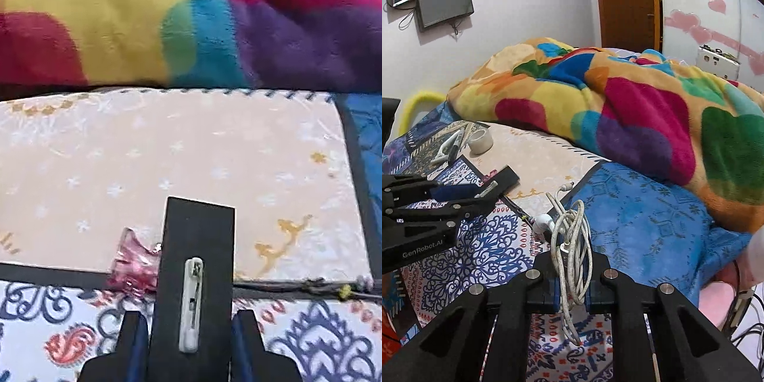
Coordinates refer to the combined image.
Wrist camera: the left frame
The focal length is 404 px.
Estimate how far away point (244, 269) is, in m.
0.135
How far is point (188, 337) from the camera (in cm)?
11.7
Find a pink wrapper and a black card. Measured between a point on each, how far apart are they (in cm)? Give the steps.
Pink wrapper: pixel (135, 263), depth ≈ 13.6 cm
Black card: pixel (196, 312), depth ≈ 12.1 cm
Offset in the image plane ≈ 2.5 cm
Depth offset = 13.6 − 12.1 = 1.5 cm
Straight-line distance = √(offset in the image plane² + depth offset²) = √(2.5² + 1.5²) = 2.9 cm
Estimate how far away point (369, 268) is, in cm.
13.5
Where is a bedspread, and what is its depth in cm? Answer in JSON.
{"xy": [322, 358], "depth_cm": 11.8}
